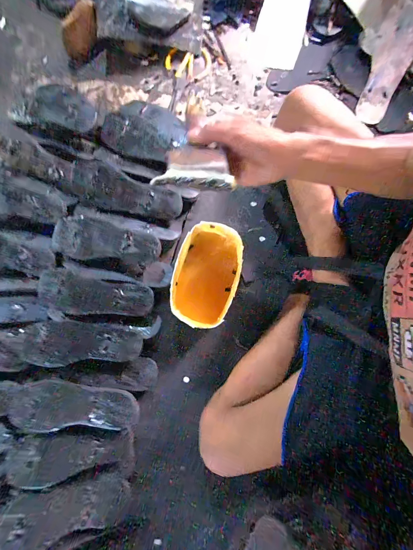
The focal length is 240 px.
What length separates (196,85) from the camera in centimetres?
62.0

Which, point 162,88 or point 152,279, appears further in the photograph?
point 162,88

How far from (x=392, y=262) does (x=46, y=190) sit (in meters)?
0.691

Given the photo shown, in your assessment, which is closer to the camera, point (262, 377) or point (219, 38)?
point (262, 377)

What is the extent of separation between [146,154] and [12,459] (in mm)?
708

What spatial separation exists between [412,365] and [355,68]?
0.687 meters

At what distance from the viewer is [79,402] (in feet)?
1.522

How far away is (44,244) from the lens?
0.553m

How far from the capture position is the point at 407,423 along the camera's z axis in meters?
0.297

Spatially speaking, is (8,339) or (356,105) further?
(356,105)

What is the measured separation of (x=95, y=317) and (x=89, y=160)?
1.160 ft

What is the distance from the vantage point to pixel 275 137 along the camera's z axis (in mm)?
306

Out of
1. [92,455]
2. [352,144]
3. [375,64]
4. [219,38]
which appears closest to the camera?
[352,144]

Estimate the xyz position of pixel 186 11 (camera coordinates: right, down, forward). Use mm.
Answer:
(-51, -656, 610)

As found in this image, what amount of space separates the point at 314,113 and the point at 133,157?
0.376 m

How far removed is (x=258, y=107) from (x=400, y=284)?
52.7 centimetres

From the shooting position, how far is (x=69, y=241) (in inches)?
21.25

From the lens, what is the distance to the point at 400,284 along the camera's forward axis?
290mm

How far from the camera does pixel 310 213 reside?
1.550 ft

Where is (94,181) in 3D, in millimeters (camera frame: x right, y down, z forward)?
(-255, -212, 555)

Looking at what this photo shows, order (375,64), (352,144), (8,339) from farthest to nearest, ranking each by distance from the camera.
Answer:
1. (375,64)
2. (8,339)
3. (352,144)

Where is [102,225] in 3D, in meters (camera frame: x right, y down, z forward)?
(-0.231, -0.110, 0.544)

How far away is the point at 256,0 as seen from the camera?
24.22 inches
